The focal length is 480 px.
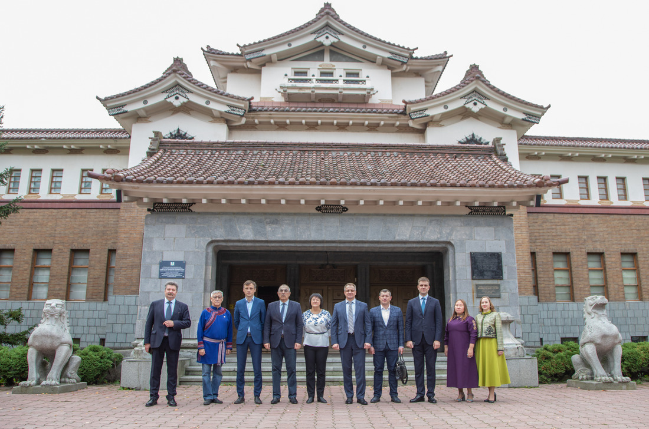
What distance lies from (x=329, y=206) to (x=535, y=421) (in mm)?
6235

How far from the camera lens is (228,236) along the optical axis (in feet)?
35.4

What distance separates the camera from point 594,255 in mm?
18750

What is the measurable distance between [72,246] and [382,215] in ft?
42.7

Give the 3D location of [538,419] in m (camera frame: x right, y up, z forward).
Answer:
(2.78, -2.66, 6.17)

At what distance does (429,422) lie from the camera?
19.5 feet

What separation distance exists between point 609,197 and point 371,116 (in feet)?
33.5

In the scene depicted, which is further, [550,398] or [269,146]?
[269,146]

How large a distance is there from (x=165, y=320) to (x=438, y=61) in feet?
54.5

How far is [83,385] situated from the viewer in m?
9.56

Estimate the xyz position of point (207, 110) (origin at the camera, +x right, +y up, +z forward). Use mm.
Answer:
(-4230, 3761, 17188)

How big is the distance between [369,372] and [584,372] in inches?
176

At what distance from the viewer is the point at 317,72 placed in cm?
2023

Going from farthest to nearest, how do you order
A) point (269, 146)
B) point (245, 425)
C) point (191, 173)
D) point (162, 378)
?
point (269, 146)
point (191, 173)
point (162, 378)
point (245, 425)

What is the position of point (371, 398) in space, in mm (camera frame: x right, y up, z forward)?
(784, -3033, 7852)

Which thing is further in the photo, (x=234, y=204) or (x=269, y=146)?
(x=269, y=146)

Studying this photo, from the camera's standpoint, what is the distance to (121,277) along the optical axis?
15.7m

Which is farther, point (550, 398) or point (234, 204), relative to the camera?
point (234, 204)

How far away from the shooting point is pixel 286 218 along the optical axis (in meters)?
10.9

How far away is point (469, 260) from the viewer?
35.5 feet

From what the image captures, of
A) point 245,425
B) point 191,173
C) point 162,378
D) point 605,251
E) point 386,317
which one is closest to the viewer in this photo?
point 245,425

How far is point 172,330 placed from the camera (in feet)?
23.9

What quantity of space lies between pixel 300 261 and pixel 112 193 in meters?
9.63
